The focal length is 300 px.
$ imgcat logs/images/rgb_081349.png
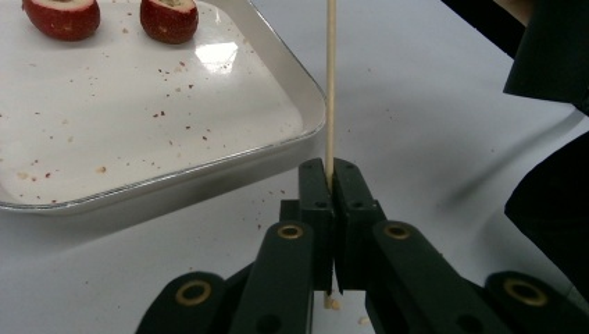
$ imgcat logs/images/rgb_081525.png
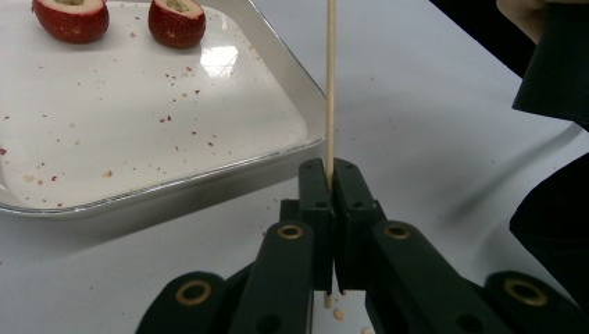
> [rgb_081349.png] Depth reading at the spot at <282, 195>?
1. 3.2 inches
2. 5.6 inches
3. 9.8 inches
2
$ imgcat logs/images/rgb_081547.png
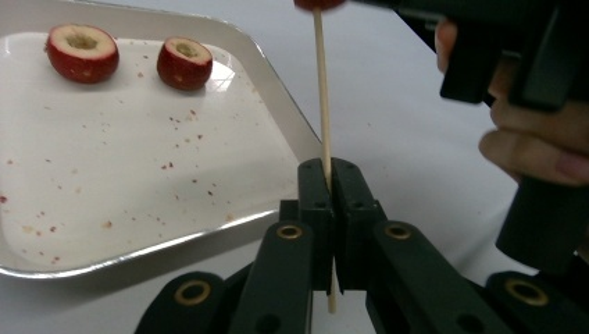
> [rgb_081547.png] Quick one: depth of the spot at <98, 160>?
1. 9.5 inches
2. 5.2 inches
2
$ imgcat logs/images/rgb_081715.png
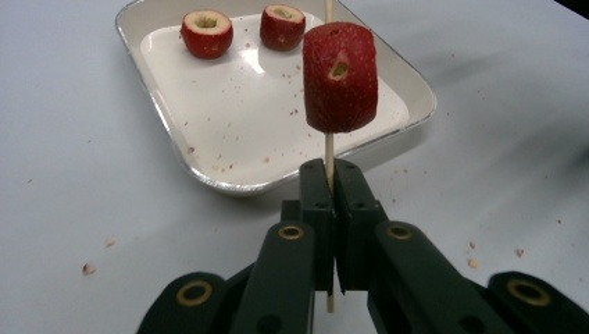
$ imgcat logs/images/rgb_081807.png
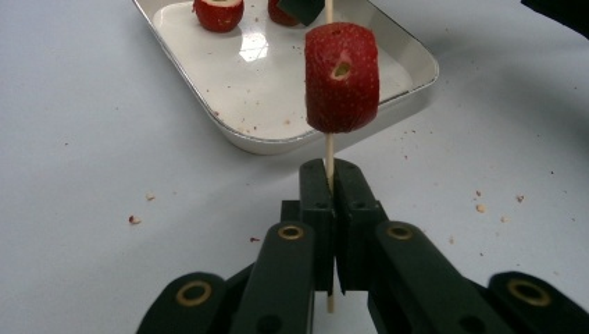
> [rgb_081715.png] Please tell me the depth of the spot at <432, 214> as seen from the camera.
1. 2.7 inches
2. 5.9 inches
2
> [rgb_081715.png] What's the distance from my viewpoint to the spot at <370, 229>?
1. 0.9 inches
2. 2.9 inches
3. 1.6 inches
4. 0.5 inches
2
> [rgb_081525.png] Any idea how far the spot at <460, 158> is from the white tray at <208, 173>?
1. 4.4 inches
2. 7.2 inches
2
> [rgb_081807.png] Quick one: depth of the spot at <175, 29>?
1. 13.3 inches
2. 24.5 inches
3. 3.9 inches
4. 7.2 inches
4
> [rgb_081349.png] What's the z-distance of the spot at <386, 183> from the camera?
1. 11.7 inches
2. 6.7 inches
2
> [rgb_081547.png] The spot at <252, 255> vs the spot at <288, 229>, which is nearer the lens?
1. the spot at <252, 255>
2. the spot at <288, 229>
2
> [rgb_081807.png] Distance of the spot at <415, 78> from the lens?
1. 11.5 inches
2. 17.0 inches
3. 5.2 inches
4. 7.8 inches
4
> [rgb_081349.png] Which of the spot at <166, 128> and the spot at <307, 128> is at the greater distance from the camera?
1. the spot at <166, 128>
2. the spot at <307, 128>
2
